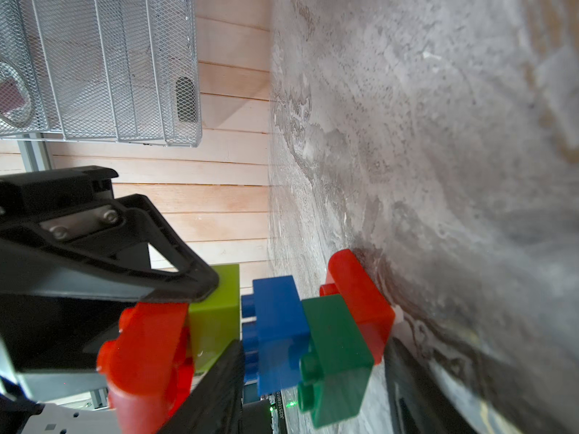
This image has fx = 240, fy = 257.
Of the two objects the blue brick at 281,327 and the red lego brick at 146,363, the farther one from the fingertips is the red lego brick.
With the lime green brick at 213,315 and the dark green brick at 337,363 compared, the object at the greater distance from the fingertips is the lime green brick.
